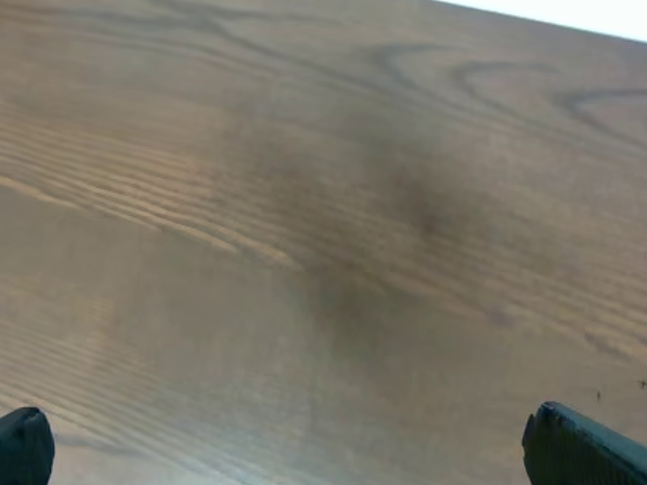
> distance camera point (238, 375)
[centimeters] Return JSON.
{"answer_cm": 41}
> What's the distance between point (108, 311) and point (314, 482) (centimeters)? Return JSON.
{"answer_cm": 22}
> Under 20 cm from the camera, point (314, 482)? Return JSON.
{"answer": false}
